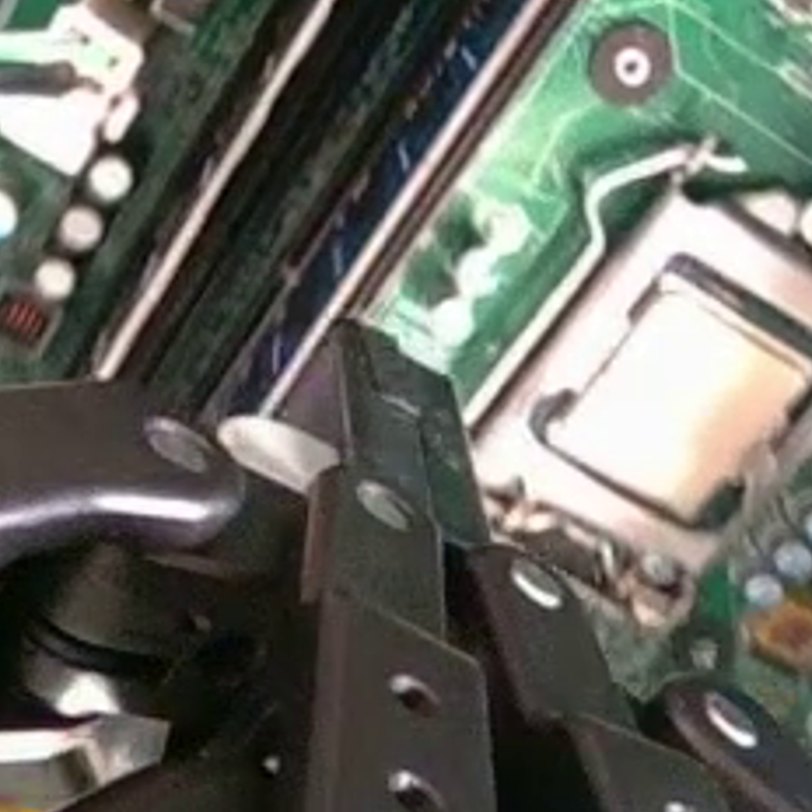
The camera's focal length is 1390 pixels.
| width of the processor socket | 0.057 meters |
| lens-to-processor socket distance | 0.215 meters |
